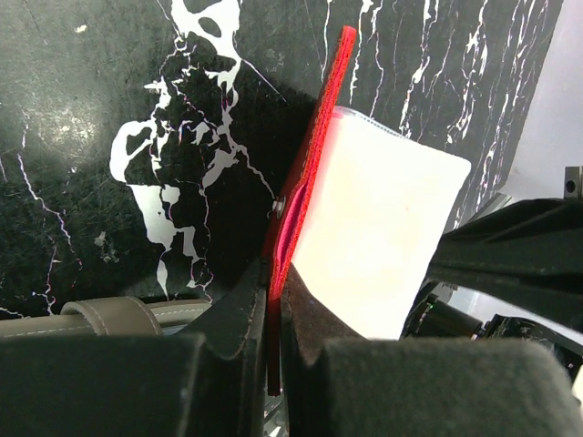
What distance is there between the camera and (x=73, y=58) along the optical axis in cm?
10.4

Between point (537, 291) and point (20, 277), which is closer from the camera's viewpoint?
point (20, 277)

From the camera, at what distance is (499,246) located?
0.168 meters

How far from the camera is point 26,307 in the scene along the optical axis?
11.8cm

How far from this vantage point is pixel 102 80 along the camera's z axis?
11.2 cm

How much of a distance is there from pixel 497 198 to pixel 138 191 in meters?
0.558

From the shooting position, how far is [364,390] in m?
0.031

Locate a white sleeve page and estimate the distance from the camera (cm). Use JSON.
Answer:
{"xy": [373, 233], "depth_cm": 16.5}

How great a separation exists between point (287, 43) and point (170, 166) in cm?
7.0

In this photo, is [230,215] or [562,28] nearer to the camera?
[230,215]

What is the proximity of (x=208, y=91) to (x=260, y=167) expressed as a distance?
0.146 ft

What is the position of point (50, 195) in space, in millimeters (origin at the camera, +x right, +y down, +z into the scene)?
(-70, -7, 112)

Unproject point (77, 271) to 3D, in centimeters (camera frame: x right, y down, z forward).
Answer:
(-7.0, 1.8, 12.7)

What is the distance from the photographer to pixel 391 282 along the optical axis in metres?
0.168

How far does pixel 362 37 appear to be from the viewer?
0.646 feet

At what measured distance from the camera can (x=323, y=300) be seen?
17.1cm

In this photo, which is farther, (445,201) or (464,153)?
(464,153)

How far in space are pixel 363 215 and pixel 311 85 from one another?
0.215 ft
